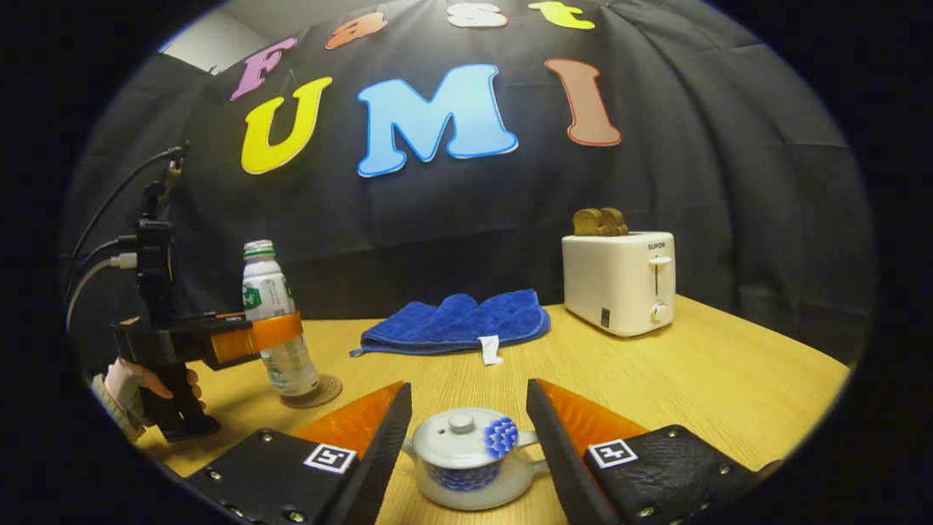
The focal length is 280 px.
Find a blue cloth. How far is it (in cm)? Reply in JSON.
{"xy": [424, 329], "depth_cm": 40.0}
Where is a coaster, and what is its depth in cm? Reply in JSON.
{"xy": [329, 387], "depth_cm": 27.9}
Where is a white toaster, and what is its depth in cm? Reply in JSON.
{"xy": [618, 267], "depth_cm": 33.5}
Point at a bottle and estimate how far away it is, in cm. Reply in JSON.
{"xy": [264, 293], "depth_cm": 21.3}
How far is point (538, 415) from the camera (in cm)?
11.3
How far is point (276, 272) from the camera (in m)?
0.231
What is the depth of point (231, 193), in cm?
64.8
